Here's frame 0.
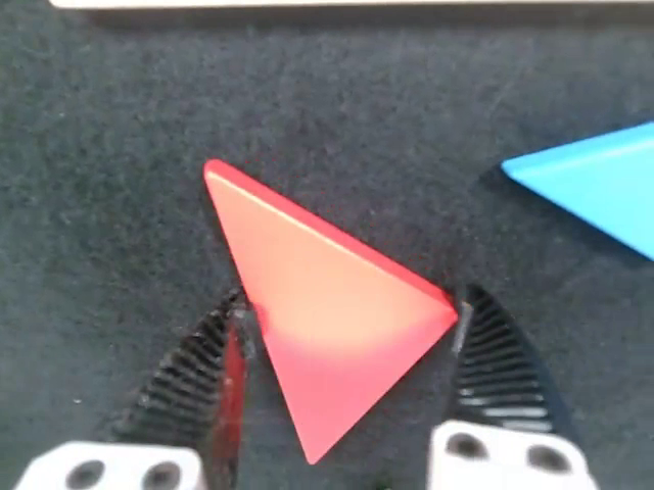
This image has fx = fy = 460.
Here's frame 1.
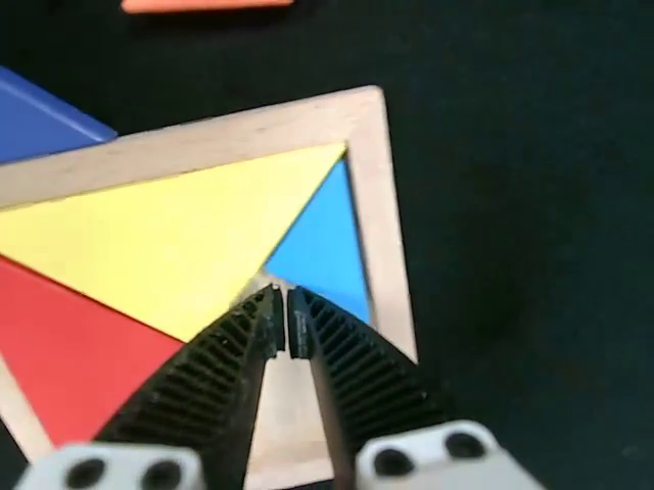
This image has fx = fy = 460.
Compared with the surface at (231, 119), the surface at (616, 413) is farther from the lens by 6.5 centimeters.
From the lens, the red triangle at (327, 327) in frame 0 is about 11.8 centimeters away.
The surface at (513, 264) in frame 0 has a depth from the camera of 12.0 centimeters.
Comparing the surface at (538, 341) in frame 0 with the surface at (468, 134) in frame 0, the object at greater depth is the surface at (538, 341) in frame 0.
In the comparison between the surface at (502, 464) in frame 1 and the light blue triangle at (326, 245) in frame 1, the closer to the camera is the surface at (502, 464) in frame 1.
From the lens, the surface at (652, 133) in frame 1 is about 13.8 centimeters away.
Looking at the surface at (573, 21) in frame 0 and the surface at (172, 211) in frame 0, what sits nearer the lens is the surface at (573, 21) in frame 0.
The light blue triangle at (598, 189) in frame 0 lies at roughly 10.0 centimeters from the camera.
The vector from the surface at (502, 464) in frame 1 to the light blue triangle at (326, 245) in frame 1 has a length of 7.3 centimeters.
